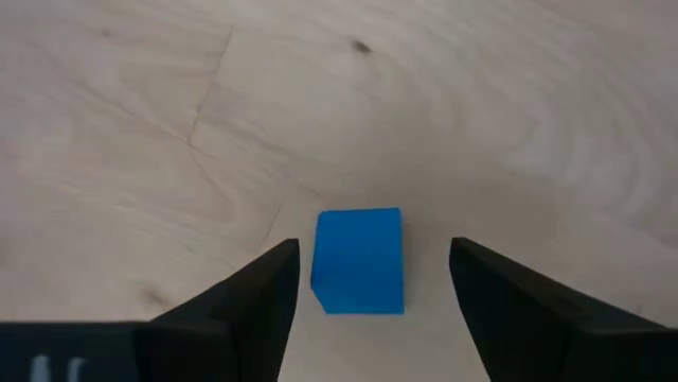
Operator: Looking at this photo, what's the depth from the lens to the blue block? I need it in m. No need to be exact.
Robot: 0.11 metres
